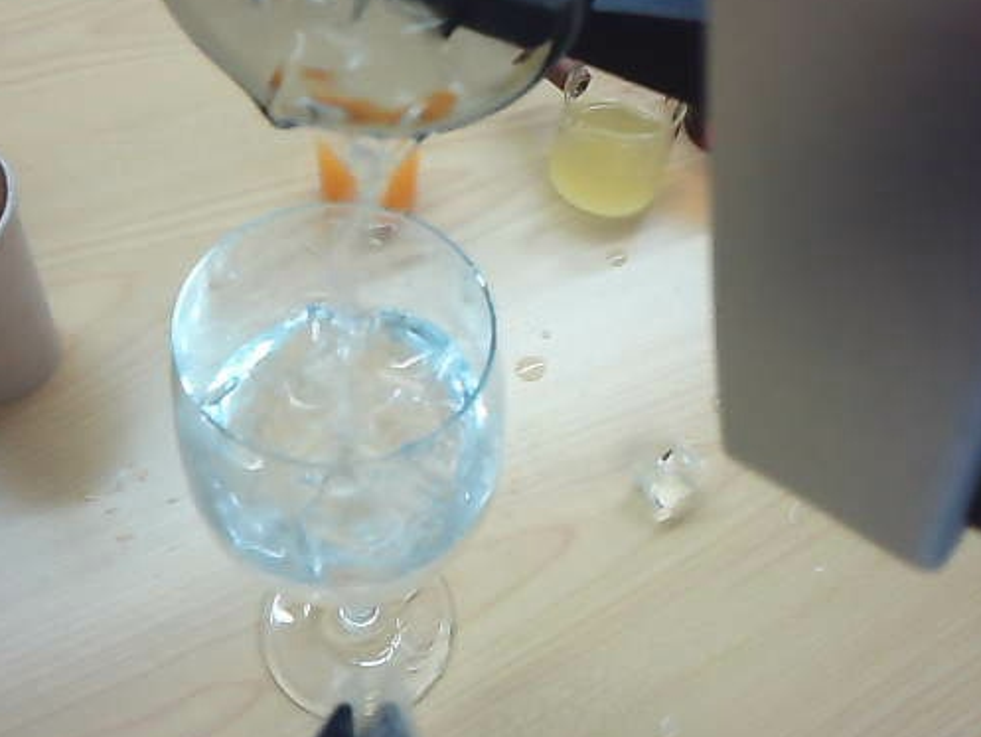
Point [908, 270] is 30.8 centimetres above the table.
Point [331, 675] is 0.0 centimetres above the table.
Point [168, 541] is 0.0 centimetres above the table.
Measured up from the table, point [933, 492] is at 29.3 centimetres.
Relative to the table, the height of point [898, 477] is 29.2 centimetres.
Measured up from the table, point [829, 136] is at 31.3 centimetres.
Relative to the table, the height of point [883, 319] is 30.4 centimetres.
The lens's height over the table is 34.6 centimetres.
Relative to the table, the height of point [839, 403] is 29.5 centimetres.
